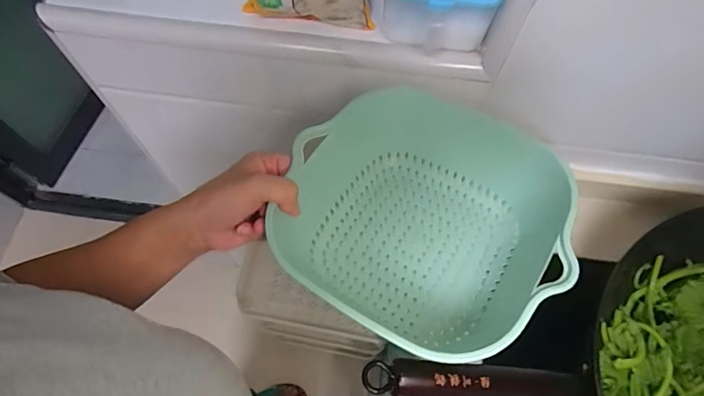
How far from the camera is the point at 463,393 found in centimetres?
37.0

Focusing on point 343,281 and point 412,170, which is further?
point 412,170

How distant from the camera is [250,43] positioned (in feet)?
1.619

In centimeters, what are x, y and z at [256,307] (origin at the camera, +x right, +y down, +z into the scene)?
(-18.2, 21.0, 85.1)

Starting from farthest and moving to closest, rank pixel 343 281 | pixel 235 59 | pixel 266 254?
pixel 266 254, pixel 235 59, pixel 343 281

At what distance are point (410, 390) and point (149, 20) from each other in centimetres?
46.4

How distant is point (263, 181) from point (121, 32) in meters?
0.303

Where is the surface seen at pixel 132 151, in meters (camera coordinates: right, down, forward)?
(-0.874, -0.185, 1.771)

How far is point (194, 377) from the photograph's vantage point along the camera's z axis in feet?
0.898

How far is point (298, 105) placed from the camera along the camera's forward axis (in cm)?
58.6

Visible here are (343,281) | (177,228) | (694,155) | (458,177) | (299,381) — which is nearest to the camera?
(177,228)

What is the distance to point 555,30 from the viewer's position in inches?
16.48

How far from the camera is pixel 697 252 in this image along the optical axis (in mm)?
495

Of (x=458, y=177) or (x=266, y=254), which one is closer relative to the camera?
(x=458, y=177)

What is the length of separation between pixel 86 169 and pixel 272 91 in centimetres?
154.9

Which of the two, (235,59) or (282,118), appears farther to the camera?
(282,118)

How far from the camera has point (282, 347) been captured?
52.10 inches

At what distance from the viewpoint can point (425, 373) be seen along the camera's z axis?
1.208 ft

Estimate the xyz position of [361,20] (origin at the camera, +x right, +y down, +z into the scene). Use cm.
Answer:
(1.1, -19.1, 48.1)

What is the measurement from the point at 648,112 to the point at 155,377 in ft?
1.914

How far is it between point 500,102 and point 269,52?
267 millimetres

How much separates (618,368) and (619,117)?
0.291 meters

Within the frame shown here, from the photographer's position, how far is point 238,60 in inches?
20.26
